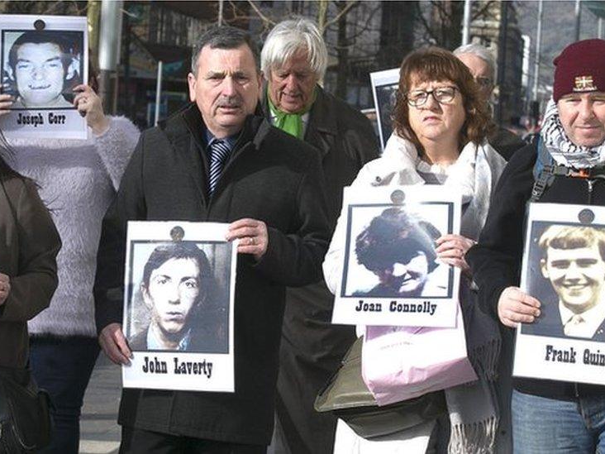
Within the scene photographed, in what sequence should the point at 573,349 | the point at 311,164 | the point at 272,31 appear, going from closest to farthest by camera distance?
the point at 573,349, the point at 311,164, the point at 272,31

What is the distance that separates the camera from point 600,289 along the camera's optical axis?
448 centimetres

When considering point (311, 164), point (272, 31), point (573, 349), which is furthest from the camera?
point (272, 31)

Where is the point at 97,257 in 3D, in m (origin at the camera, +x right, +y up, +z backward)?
(-0.70, -0.10, -5.24)

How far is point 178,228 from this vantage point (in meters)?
4.90

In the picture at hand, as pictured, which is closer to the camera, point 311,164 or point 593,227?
point 593,227

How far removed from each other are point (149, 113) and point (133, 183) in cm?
4752

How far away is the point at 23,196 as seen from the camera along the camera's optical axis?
4983mm

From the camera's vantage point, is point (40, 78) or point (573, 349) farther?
point (40, 78)

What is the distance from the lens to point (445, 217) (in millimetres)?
4846

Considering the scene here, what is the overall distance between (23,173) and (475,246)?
206 centimetres

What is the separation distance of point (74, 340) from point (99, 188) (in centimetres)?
60

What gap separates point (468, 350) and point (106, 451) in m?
3.93

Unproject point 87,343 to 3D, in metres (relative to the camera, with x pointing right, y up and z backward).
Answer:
(-0.84, -0.46, -6.00)

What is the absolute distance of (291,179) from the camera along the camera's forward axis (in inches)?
204

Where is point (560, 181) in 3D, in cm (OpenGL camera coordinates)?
(77, 14, -463)

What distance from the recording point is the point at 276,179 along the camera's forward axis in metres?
5.14

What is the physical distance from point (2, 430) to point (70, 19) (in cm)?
178

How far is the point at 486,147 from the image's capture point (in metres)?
5.18

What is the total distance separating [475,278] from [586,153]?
50 centimetres

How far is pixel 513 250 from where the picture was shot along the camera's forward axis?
4.76 metres

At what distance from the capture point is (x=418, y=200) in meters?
4.86

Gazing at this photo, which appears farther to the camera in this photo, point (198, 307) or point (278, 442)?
point (278, 442)
